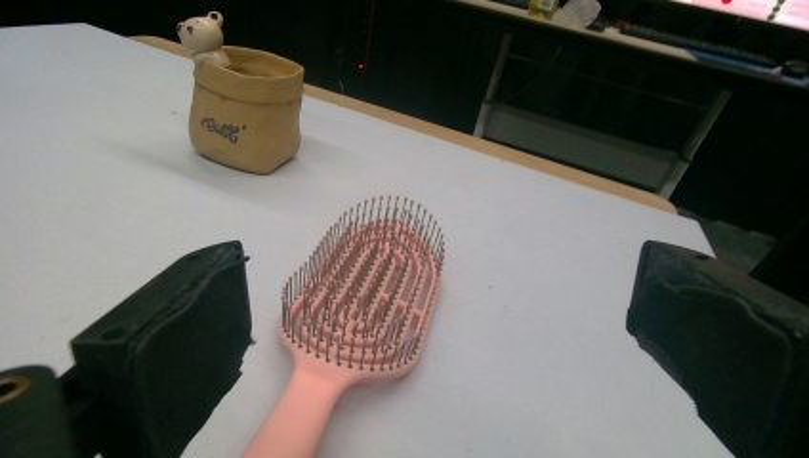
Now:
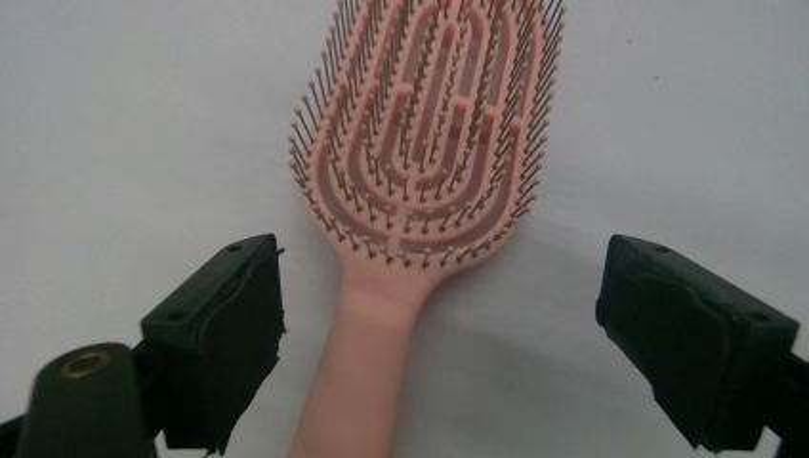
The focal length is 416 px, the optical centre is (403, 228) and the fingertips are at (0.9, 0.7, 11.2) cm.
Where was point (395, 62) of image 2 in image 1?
[350, 272]
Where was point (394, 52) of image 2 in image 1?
[349, 268]
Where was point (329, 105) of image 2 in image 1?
[307, 287]
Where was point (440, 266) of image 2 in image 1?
[359, 369]
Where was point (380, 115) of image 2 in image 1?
[336, 295]
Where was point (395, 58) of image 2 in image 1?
[350, 270]
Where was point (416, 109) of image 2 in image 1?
[358, 295]
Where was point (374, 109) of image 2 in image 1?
[333, 292]
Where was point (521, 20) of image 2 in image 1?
[424, 263]
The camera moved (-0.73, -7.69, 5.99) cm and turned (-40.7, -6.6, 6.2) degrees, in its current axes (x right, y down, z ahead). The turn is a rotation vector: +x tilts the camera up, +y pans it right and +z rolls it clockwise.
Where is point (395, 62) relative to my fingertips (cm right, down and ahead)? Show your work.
In image 1: (350, 272)
Lens distortion: small
Without the rotation = (350, 272) rotated by (40.7, 6.6, -6.2) degrees = (382, -54)
Parallax in y = -54 - 62 = -116 px
Pixels from centre = -54 - 228 = -282 px
Depth = (focal length · move down - pixels from centre · move ahead) / parallax = (416 · (-7.69) - (-282) · 5.99) / (-116) = (-3199.04 - (-1689.18)) / (-116) = -1509.86 / (-116) = 13.0 cm
Right of the camera = (x - centre x) · depth / focal length = (395 - 403) · 13.0 / 416 = -0.2 cm
Down from the camera = (y - centre y) · depth / focal length = (62 - 228) · 13.0 / 416 = -5.2 cm
Offset = (right, down, depth) - fingertips = (-0.2, -5.2, 13.0) - (0.9, 0.7, 11.2) = (-1.1, -5.9, 1.8) cm
Is that point where the fingertips would close? no
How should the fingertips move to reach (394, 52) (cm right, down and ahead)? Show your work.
In image 1: (349, 268)
Lens distortion: small
Without the rotation = (349, 268) rotated by (40.7, 6.6, -6.2) degrees = (380, -59)
Parallax in y = -59 - 52 = -111 px
Pixels from centre = -59 - 228 = -287 px
Depth = (focal length · move down - pixels from centre · move ahead) / parallax = (416 · (-7.69) - (-287) · 5.99) / (-111) = (-3199.04 - (-1719.13)) / (-111) = -1479.91 / (-111) = 13.3 cm
Right of the camera = (x - centre x) · depth / focal length = (394 - 403) · 13.3 / 416 = -0.3 cm
Down from the camera = (y - centre y) · depth / focal length = (52 - 228) · 13.3 / 416 = -5.6 cm
Offset = (right, down, depth) - fingertips = (-0.3, -5.6, 13.3) - (0.9, 0.7, 11.2) = (-1.2, -6.3, 2.1) cm
Is that point where the fingertips would close? no
